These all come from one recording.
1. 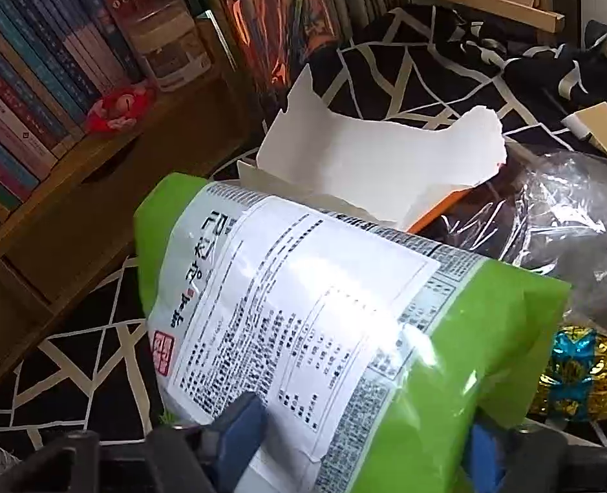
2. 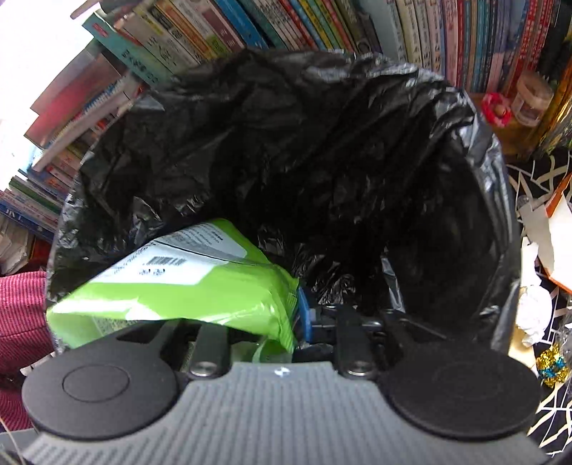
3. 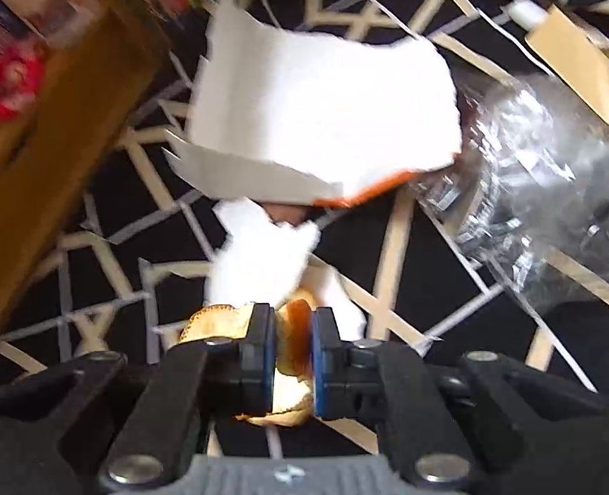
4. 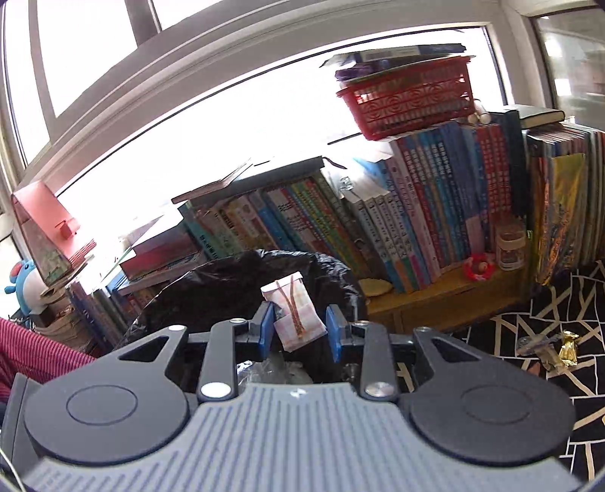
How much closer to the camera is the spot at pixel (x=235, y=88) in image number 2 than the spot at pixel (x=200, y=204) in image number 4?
24.6 centimetres

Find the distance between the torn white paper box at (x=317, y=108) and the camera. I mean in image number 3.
Approximately 30.7 centimetres

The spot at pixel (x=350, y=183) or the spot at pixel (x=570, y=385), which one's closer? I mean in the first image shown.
The spot at pixel (x=570, y=385)

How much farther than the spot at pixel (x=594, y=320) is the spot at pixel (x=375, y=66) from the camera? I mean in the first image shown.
Approximately 21.6 centimetres

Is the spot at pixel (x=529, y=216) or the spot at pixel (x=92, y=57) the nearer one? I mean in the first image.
The spot at pixel (x=529, y=216)

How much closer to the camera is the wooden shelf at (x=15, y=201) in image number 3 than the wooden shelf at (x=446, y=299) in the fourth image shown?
6.0 centimetres

